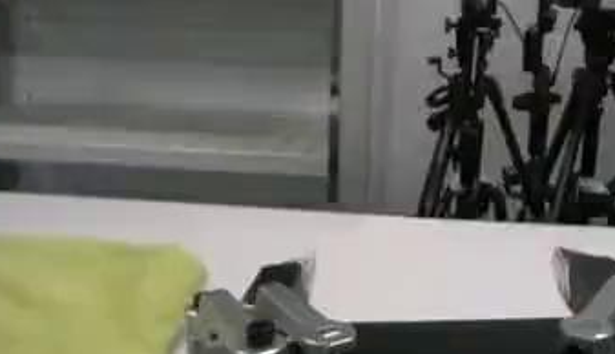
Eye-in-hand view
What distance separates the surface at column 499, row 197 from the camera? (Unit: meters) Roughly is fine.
1.18 meters
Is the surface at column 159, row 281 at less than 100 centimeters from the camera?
Yes
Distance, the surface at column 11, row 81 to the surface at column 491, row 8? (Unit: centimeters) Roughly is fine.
124 centimeters
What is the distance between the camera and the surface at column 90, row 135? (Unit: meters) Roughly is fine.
1.34 meters
